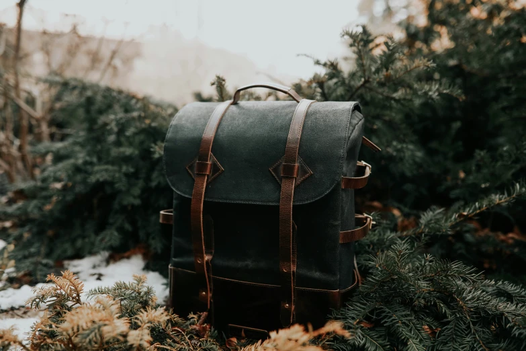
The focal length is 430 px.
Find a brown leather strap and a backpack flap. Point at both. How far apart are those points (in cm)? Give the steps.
Brown leather strap: at (287, 216), depth ~ 67.0 cm
Backpack flap: at (261, 150), depth ~ 70.8 cm
Gap in the image plane ~ 11.4 cm
Depth gap = 70.8 - 67.0 = 3.8 cm
Total distance = sqrt(gap in the image plane**2 + depth gap**2) = sqrt(11.4**2 + 3.8**2) = 12.0 cm
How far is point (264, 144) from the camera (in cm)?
70.8
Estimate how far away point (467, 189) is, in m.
0.937
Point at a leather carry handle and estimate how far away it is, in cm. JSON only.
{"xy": [268, 86], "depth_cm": 75.7}
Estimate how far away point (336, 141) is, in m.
0.667
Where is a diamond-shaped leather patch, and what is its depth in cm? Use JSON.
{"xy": [301, 171], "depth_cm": 67.9}
